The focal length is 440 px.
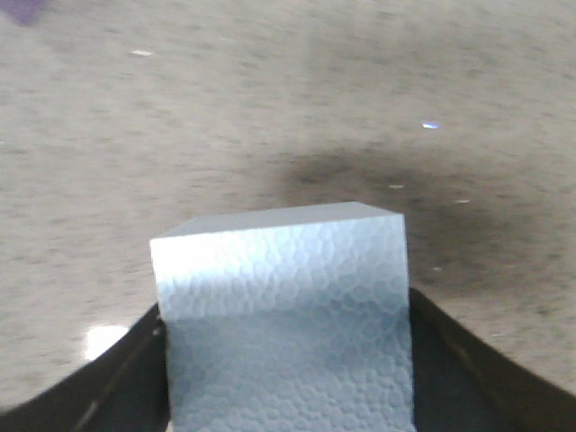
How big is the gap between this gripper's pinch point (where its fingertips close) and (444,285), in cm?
13.0

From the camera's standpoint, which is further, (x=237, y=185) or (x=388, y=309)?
(x=237, y=185)

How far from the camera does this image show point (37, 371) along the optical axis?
0.746 ft

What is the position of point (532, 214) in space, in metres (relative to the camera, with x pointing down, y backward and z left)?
(0.004, -0.222, -0.123)

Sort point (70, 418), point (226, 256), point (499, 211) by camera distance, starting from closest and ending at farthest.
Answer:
point (70, 418), point (226, 256), point (499, 211)

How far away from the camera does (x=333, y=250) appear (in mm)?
106

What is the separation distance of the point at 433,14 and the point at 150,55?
5.78 inches

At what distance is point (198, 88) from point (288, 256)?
0.15 meters

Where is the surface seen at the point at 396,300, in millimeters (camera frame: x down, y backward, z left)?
(23, -106, -27)

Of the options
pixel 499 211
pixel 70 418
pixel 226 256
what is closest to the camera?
pixel 70 418

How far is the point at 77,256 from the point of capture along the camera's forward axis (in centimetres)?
22.9

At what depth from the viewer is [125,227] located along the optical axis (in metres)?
0.23

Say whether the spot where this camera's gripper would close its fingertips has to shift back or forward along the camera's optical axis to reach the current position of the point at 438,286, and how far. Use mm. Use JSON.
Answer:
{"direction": "forward", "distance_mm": 106}

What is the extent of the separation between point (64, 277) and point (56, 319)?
2.1cm

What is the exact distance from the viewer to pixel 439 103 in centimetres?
22.6

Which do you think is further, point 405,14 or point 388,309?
point 405,14

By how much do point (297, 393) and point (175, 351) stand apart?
1.21 inches

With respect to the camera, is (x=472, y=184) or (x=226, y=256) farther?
(x=472, y=184)

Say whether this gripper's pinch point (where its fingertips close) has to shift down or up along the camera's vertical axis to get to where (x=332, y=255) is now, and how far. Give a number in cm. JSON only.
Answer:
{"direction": "up", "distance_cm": 2.0}

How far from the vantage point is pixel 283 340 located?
10.6cm

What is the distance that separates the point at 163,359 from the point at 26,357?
174 millimetres

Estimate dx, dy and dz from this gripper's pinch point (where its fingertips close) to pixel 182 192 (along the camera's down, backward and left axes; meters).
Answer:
(-0.039, -0.112, 0.056)

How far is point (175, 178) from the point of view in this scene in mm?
229

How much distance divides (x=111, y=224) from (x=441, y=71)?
0.610 feet

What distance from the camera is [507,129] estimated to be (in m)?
0.22

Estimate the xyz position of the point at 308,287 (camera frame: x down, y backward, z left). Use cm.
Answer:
(2.0, -10.6, -0.5)

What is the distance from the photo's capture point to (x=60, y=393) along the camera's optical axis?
73 mm
